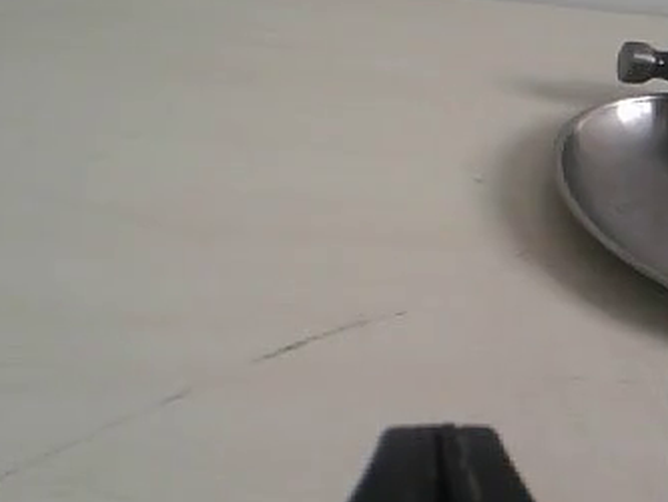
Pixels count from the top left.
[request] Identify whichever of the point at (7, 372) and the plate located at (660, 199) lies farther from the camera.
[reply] plate located at (660, 199)
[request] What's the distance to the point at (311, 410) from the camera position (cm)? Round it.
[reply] 35
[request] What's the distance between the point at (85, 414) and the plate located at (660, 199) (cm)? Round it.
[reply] 29
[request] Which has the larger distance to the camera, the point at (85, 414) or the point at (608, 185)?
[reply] point at (608, 185)
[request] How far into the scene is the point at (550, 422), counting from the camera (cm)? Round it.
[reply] 36
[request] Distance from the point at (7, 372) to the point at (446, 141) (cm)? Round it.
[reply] 25
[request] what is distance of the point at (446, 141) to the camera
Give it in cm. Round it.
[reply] 51
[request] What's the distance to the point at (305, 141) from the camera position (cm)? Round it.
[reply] 50
